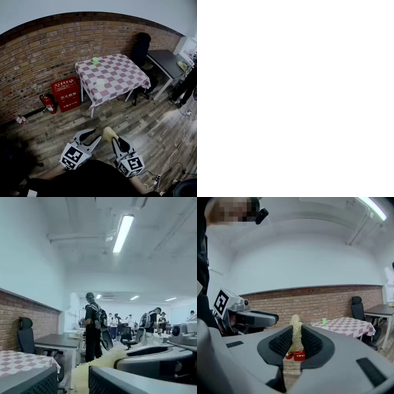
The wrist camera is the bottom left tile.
Operator: Can you tell how far pixel (107, 278) is from the camera?
Robot: 3.93 m
Operator: How far back from the lens is pixel (63, 210)?
Robot: 2.00 m
Operator: How far into the scene is pixel (30, 380), counting from the camera?
Robot: 0.06 m
Operator: What's the z-distance of pixel (59, 327) from the camera?
Robot: 3.46 m
Operator: Please verify whether the lens is less than 7 m from pixel (139, 253).
Robot: yes
Operator: Along the viewing direction, how far away is pixel (131, 286)?
Robot: 3.99 m
Operator: In this image, is pixel (61, 271) over 6 m away from the camera?
Robot: no
Operator: How far apart, point to point, are pixel (131, 286) and pixel (59, 327)?
Robot: 2.80 m
